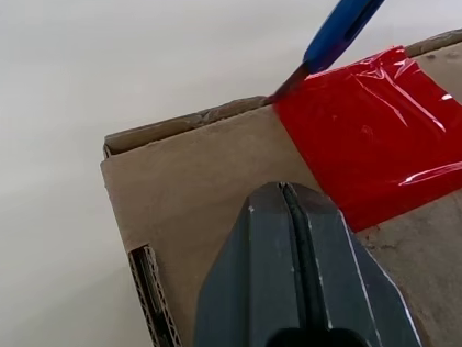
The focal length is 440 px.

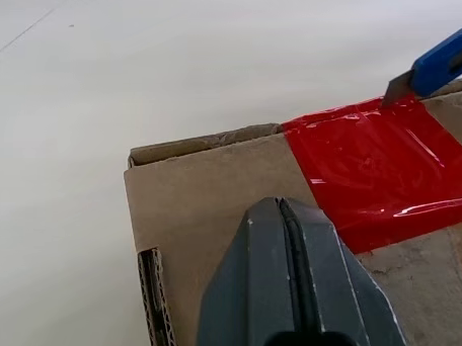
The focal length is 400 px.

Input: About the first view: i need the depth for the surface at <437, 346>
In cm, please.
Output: 8.1 centimeters from the camera.
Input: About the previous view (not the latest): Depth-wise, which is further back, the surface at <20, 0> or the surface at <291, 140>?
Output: It would be the surface at <20, 0>.
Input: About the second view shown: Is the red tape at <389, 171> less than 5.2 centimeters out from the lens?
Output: no
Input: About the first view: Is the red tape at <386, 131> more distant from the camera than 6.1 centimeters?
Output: yes
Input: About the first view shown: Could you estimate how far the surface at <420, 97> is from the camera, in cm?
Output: The surface at <420, 97> sits about 12.1 centimeters away.
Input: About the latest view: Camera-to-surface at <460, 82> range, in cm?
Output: It's roughly 13.9 centimeters from the lens.
